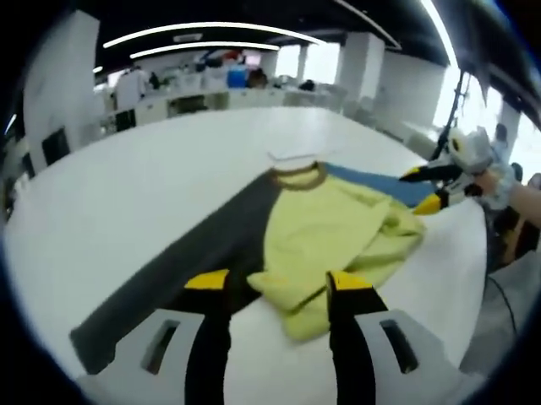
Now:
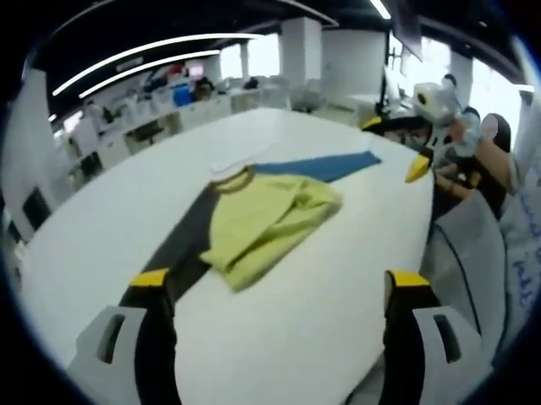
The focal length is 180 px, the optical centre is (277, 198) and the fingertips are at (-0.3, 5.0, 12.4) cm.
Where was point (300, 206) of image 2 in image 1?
[386, 231]
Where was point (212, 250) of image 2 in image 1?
[269, 272]
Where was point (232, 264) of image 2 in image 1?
[306, 301]
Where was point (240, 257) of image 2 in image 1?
[318, 293]
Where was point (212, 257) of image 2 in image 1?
[271, 285]
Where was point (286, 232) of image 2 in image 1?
[373, 263]
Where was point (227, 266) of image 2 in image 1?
[301, 303]
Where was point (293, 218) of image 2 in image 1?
[382, 247]
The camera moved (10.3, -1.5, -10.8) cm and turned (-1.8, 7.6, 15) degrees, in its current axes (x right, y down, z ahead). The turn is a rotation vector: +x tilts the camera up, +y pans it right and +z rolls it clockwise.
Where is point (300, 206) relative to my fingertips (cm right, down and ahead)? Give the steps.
Same point in image 1: (386, 231)
Lens distortion: too large to triangulate
Estimated depth ≈ 38.5 cm
Right of the camera = (x − centre x) × depth ÷ focal length = (300 − 277) × 38.5 ÷ 180 = 4.9 cm
Down from the camera = (y − centre y) × depth ÷ focal length = (206 − 198) × 38.5 ÷ 180 = 1.7 cm
From the fingertips = (right, down, depth) − fingertips = (4.9, 1.7, 38.5) − (-0.3, 5.0, 12.4) = (5.2, -3.3, 26.1) cm
Between the fingers? no
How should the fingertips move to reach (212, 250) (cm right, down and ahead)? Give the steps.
Same point in image 1: (269, 272)
Lens distortion: too large to triangulate
Estimated depth ≈ 29.1 cm
Right of the camera ≈ -11.4 cm
Down from the camera ≈ 9.1 cm
From the fingertips = (right, down, depth) − fingertips = (-11.4, 9.1, 29.1) − (-0.3, 5.0, 12.4) = (-11.1, 4.1, 16.7) cm
Between the fingers? no
